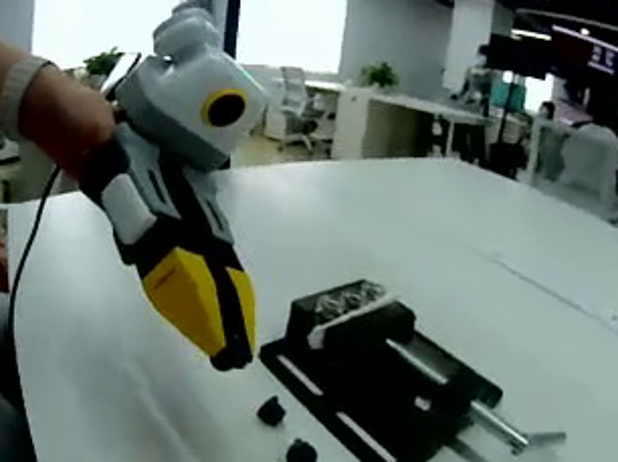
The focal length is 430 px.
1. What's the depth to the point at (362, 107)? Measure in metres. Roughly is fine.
3.96 metres
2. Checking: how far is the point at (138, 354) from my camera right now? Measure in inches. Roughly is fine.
12 inches
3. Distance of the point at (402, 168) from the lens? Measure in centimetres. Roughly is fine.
101 centimetres
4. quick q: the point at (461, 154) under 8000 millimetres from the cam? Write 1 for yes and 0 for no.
1
